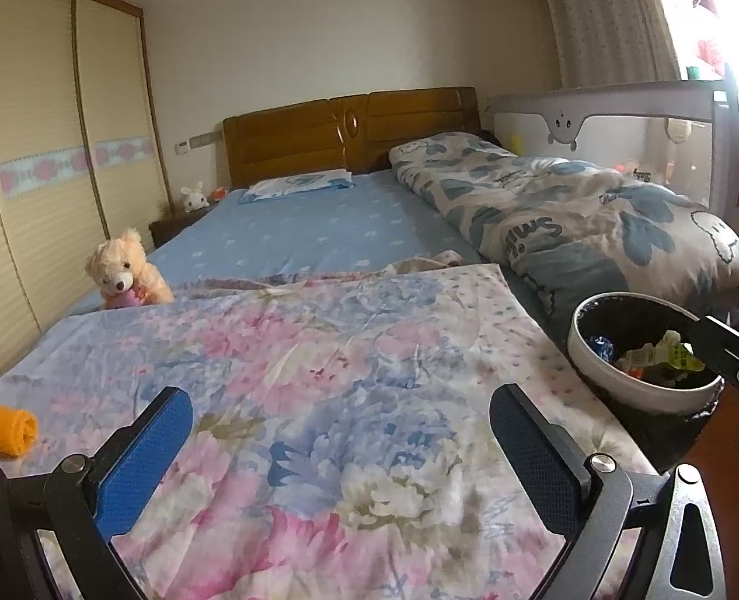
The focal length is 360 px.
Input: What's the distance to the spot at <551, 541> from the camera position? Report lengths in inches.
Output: About 6.5in.
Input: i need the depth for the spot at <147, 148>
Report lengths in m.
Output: Its depth is about 2.083m.
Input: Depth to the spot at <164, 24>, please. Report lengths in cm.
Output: 178.4cm or so.
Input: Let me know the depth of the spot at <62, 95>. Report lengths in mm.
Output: Maybe 1154mm.
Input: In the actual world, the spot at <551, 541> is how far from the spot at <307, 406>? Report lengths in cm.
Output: Somewhere around 23.7cm.
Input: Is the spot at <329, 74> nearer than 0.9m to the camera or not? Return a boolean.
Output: False
